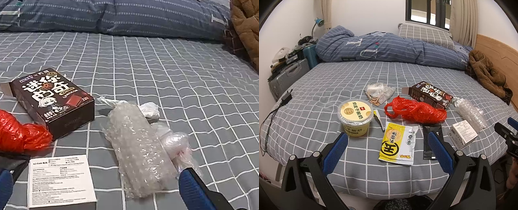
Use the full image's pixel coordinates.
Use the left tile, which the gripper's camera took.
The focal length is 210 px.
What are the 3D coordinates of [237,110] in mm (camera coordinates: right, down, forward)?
(257, 10, 439)

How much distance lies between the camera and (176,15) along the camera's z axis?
0.809m

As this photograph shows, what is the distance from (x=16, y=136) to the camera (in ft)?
0.825

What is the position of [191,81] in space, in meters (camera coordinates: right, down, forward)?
(0.166, -0.064, 0.536)

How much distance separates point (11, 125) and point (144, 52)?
540 mm

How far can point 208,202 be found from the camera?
0.081m

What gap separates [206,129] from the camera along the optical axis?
38.1cm

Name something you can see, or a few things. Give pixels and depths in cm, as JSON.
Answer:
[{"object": "rigid white box", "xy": [61, 185], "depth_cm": 19.6}]

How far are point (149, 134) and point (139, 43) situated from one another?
57.6 centimetres

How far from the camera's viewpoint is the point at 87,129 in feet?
1.096

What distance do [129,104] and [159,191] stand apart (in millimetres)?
136

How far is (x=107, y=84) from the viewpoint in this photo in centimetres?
46.7

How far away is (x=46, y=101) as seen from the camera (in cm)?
30.9

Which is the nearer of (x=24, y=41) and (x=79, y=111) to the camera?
(x=79, y=111)

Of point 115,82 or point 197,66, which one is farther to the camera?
point 197,66

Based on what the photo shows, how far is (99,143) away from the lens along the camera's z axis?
0.312m

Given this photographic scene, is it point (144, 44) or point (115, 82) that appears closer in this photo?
point (115, 82)
